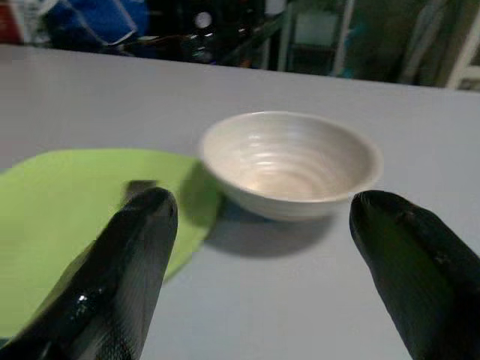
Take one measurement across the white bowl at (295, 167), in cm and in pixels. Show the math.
Real size ≈ 13.8 cm
Endpoints: (200, 155), (377, 178)
Size in pixels = √((377 − 200)² + (178 − 155)²) = 178 px
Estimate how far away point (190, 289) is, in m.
0.206
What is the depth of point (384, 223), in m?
0.082
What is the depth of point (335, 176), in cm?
27.6
